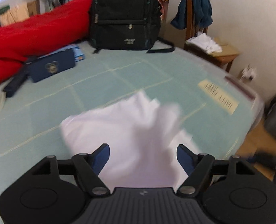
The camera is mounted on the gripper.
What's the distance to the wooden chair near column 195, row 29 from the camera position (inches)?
44.4in
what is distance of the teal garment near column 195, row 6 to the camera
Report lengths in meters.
0.935m
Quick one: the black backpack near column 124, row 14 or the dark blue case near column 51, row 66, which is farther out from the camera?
the black backpack
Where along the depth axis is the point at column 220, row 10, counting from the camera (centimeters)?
108.0cm
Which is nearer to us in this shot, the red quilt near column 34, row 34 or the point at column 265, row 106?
the red quilt near column 34, row 34
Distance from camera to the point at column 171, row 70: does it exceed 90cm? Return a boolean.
false
